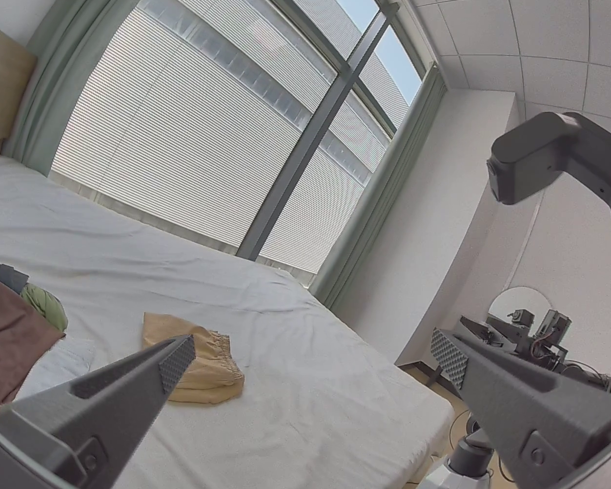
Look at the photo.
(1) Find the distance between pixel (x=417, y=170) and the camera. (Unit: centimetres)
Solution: Approximately 235.0 centimetres.
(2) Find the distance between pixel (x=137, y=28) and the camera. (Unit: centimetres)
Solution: Approximately 87.8 centimetres.
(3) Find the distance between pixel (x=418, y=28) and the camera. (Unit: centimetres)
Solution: Approximately 169.8 centimetres.
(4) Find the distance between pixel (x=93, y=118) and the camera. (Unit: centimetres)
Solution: Approximately 96.0 centimetres.
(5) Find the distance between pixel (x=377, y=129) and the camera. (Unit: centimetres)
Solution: Approximately 217.9 centimetres.
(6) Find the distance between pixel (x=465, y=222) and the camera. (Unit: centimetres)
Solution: Approximately 195.1 centimetres.
